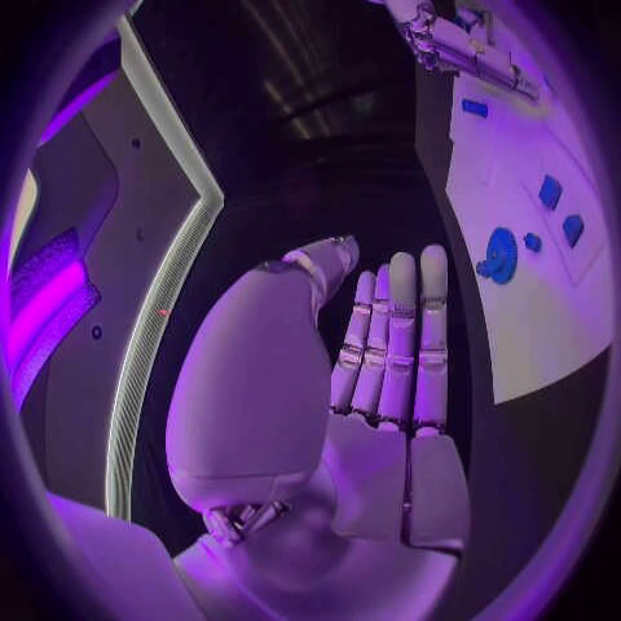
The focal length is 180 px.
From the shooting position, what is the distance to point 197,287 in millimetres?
1154

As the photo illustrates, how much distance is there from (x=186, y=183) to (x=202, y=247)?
570mm

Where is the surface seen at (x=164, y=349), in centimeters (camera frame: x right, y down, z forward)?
(-115.2, 25.2, 107.0)

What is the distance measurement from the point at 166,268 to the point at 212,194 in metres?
0.743

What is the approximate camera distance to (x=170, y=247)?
118.5 cm

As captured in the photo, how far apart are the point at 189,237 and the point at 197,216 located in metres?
0.184

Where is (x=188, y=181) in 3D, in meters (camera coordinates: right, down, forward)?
(-1.175, -0.975, 1.244)

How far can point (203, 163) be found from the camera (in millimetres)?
1317

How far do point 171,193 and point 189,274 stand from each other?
65.4 cm

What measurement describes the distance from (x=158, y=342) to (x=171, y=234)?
2.436 ft

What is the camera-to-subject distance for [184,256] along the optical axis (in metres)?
1.250

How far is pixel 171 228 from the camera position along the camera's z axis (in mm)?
1179

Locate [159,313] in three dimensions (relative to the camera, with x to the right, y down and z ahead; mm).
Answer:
(-1220, 25, 1088)

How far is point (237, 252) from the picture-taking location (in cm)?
109.6

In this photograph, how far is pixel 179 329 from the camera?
108.0 cm

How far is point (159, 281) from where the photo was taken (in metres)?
1.093

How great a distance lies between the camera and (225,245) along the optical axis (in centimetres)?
119.3
